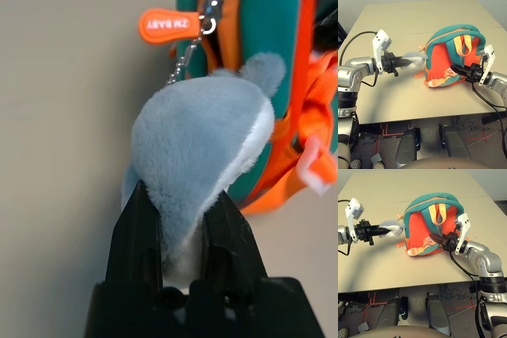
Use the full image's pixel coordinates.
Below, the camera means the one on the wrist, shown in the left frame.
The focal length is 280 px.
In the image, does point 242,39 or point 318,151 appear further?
point 318,151

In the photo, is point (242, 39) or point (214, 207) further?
point (242, 39)

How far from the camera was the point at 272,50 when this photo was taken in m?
0.132

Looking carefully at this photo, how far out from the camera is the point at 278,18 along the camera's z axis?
129 mm

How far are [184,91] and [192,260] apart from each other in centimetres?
6.8

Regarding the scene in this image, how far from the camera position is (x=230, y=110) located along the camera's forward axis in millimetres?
109

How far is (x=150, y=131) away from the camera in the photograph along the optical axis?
112 millimetres

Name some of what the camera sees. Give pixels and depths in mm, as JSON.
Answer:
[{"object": "grey plush toy", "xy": [202, 147], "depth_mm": 102}]

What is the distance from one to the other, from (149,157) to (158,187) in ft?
0.043

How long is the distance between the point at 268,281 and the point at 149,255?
1.28 inches

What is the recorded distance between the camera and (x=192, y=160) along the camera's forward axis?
10.2 cm

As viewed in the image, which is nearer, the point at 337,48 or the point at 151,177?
the point at 151,177

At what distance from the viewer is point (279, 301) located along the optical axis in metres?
0.062

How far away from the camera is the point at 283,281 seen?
0.066 metres

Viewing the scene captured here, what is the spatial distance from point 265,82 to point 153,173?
0.235 feet

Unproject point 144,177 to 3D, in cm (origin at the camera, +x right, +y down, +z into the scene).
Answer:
(-0.9, 0.3, 10.8)

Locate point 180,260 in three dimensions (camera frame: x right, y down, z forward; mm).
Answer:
(4, 32, 97)

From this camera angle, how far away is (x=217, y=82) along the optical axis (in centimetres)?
12.0
